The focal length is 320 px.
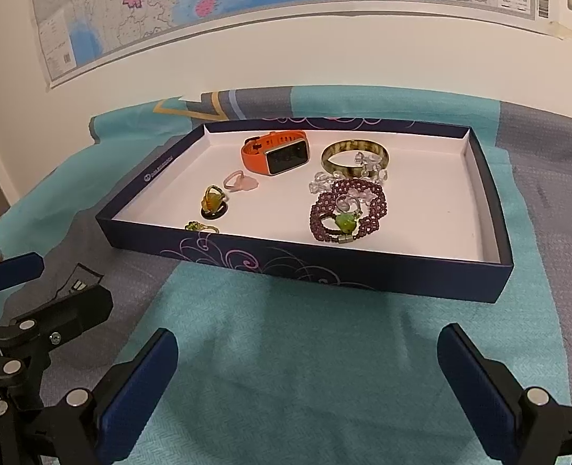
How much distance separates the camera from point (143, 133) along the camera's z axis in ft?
1.63

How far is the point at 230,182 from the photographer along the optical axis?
11.60 inches

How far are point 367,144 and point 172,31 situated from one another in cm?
34.6

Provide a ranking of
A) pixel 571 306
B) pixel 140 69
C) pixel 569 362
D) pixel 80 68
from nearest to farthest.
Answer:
pixel 569 362 < pixel 571 306 < pixel 140 69 < pixel 80 68

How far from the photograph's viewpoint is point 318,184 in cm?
26.2

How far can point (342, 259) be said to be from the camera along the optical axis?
168mm

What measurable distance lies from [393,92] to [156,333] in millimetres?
349

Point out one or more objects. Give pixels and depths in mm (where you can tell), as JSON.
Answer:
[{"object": "purple bead bracelet", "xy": [370, 216]}, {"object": "pink ring", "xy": [240, 181]}, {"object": "brown-green bangle", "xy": [353, 155]}, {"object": "cloth", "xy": [330, 402], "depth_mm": 132}, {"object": "small green ring", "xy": [198, 226]}, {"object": "dark blue shallow box", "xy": [304, 263], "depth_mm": 181}]

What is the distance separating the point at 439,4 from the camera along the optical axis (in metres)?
0.26

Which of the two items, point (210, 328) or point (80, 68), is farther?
point (80, 68)

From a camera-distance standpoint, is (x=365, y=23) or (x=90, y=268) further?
(x=365, y=23)

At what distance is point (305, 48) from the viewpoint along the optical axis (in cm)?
35.2

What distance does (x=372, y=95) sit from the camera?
13.51 inches

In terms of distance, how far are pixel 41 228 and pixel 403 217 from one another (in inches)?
15.28

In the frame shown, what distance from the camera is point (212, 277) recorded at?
207mm

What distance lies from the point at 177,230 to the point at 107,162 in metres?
0.31

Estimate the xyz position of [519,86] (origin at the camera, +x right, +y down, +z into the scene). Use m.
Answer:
(0.265, -0.172, 0.270)

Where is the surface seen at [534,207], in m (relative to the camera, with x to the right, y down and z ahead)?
(0.202, -0.022, 0.205)
